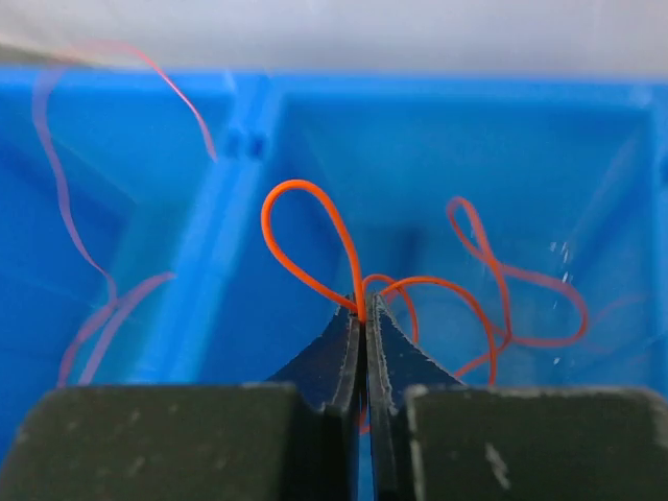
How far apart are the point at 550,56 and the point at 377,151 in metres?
0.10

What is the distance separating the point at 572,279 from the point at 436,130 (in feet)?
0.36

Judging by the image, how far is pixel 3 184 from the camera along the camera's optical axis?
0.777ft

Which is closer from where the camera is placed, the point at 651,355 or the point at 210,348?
the point at 651,355

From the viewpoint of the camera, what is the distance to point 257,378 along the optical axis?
0.18 metres

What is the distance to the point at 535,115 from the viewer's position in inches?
6.12

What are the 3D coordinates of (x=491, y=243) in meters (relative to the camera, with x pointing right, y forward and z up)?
(0.089, 0.247, 0.004)

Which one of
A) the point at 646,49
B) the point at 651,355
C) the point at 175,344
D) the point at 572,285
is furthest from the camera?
the point at 572,285

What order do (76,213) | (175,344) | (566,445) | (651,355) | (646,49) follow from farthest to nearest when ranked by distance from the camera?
(76,213) > (646,49) > (175,344) > (651,355) > (566,445)

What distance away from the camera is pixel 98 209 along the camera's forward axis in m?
0.29

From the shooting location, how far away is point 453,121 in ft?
0.56

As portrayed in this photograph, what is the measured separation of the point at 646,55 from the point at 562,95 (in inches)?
2.97

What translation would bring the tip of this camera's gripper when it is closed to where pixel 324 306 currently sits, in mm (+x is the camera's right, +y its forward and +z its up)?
(-15, 99, -13)

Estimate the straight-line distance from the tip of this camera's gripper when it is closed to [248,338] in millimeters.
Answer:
51

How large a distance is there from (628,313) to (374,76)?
12.4 cm

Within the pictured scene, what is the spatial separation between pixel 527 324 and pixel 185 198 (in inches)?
8.49

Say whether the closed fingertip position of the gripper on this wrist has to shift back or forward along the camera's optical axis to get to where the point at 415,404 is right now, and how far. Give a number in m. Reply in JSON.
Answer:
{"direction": "back", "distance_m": 0.116}

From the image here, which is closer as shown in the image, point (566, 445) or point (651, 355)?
point (566, 445)

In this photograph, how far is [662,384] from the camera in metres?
0.11

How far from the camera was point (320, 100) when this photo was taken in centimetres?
17.8

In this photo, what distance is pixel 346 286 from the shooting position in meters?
0.26

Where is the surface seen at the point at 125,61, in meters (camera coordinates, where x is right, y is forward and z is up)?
(-0.169, 0.381, 0.155)

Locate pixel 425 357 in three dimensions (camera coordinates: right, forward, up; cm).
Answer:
(1.9, 9.1, -2.2)

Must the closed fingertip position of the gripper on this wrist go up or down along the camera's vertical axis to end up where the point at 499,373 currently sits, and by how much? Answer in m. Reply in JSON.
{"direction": "down", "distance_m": 0.045}

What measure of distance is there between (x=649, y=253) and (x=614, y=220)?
4.0cm

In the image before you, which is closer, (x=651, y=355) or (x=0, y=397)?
(x=651, y=355)

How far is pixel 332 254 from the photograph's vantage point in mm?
252
